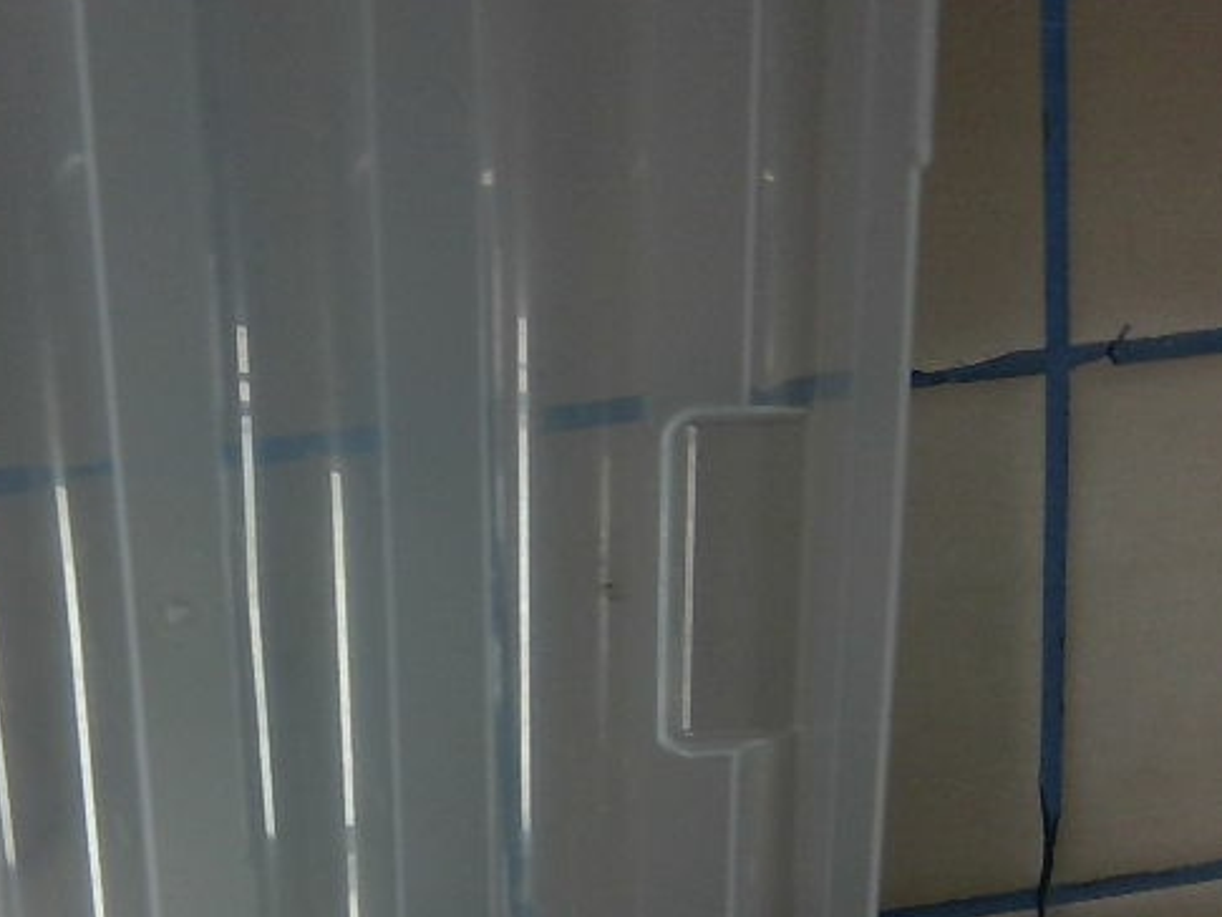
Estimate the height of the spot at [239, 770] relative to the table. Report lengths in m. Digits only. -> 0.000
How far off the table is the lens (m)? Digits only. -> 0.458
